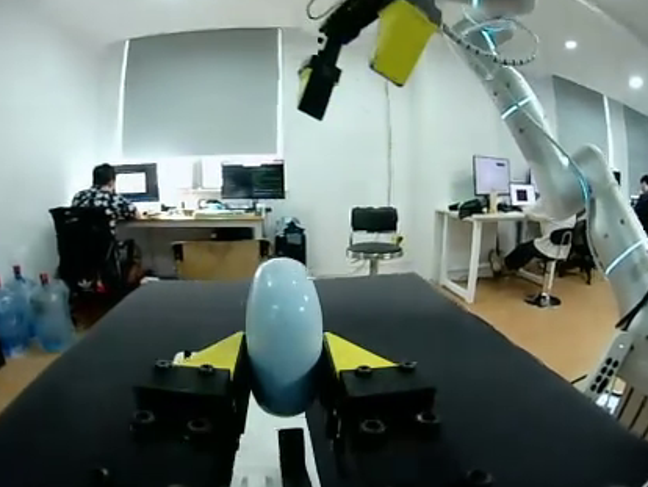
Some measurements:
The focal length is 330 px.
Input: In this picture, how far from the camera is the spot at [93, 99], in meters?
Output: Close to 2.347 m.
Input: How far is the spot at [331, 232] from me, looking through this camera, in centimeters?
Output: Estimated at 303.6 cm.
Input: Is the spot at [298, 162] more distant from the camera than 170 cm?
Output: Yes.
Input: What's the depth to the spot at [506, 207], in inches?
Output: The depth is 102.2 in.
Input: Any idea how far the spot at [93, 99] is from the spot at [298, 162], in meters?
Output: Close to 2.115 m.
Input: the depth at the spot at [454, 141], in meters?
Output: It's 2.923 m away.
